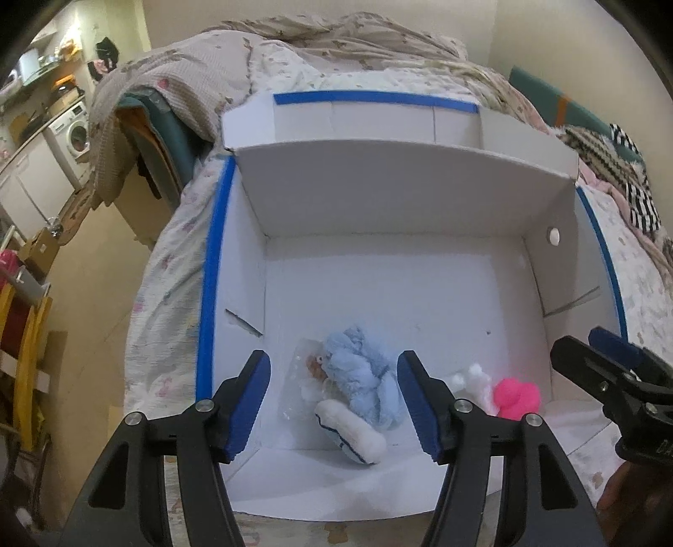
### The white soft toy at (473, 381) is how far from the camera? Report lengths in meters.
0.191 m.

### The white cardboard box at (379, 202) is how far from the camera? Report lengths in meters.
0.222 m.

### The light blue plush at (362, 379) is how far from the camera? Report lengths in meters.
0.182 m.

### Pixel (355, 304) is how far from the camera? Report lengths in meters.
0.245 m.

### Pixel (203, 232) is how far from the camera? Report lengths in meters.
0.317 m.

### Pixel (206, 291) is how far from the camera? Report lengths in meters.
0.128 m.

